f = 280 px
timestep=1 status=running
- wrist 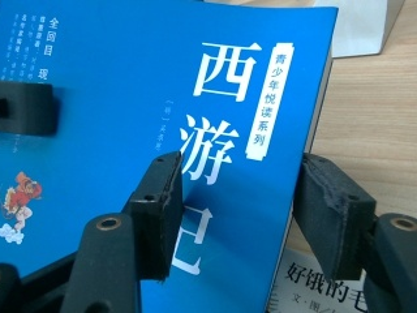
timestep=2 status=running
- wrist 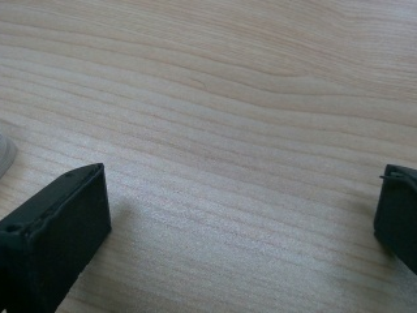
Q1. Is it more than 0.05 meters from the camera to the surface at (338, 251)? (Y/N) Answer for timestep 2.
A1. Y.

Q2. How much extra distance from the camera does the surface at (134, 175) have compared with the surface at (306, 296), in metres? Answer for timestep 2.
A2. Approximately 0.020 meters.

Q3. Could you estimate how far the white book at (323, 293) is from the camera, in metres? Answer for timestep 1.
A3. Approximately 0.127 meters.

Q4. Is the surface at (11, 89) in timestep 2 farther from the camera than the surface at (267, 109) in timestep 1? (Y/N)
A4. Y.

